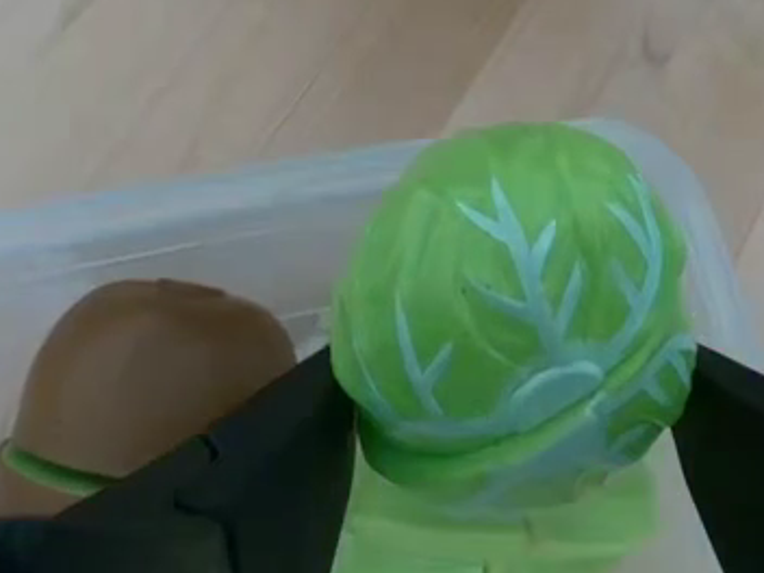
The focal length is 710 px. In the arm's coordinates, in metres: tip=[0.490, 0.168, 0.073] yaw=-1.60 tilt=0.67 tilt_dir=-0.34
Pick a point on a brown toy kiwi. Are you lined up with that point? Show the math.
Brown toy kiwi: pixel (159, 352)
Where the gripper would land if it went straight down: (521, 381)
Gap right in the image ≈ -0.056 m
Gap up in the image ≈ 0.005 m
Image right, in the arm's axes = (cos(yaw), sin(yaw)) = (cos(-1.60), sin(-1.60)) = (-0.029, -1.000)
Image up, in the arm's axes = (-sin(yaw), cos(yaw)) = (1.000, -0.029)
Move = gap right × image right + gap up × image up = -0.056 × (-0.029, -1.000) + 0.005 × (1.000, -0.029) = (0.007, 0.056) m
Goal = tip + move = (0.490, 0.168) + (0.007, 0.056) = (0.497, 0.224) m
Distance to move = √(0.007² + 0.056²) = 0.056 m
Lined up (within 0.02 m)? 0.056 ≥ 0.02, so no
